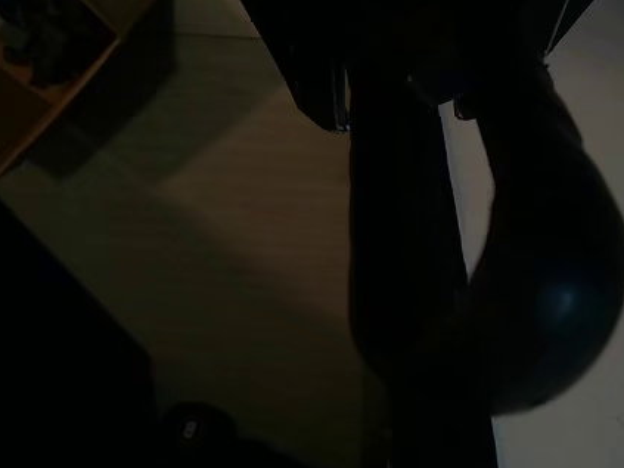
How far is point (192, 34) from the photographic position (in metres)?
0.743

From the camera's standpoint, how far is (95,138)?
828 millimetres

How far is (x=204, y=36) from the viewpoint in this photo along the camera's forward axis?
0.742 meters

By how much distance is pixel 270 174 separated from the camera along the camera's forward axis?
2.732ft

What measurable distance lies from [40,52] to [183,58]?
0.555ft

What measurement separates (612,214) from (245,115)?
0.769 metres

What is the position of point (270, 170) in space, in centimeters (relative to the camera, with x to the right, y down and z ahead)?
(-5.8, -9.2, 83.0)

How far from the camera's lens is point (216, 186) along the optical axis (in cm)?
85.2

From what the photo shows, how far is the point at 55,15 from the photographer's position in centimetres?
65.6

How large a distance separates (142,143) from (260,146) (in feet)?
0.553

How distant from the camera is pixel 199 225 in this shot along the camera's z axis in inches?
35.16

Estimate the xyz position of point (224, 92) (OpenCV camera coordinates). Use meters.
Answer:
(-0.117, -0.192, 0.778)

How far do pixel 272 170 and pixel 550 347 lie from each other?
79.4 centimetres

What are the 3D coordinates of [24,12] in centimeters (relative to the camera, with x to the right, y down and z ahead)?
(-32.8, -25.3, 65.9)

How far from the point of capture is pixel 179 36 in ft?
2.445

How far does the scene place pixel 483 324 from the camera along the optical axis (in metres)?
0.048

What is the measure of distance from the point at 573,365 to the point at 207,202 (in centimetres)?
84.2

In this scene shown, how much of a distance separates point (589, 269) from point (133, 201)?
88.6 centimetres
